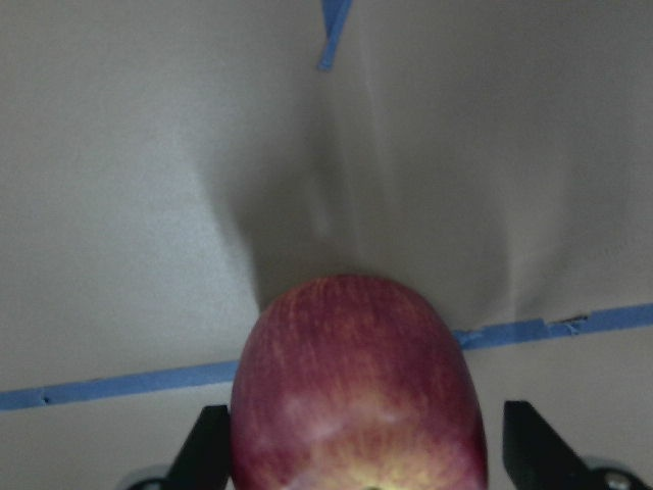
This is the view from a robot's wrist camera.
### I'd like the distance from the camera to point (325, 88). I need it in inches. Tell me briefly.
Roughly 5.1 inches.

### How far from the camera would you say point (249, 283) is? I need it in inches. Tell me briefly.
About 6.2 inches from the camera.

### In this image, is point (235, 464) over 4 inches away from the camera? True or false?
True

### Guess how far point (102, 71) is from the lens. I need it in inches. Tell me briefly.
It's 5.0 inches away.

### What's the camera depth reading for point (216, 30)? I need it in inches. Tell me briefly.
About 4.8 inches.

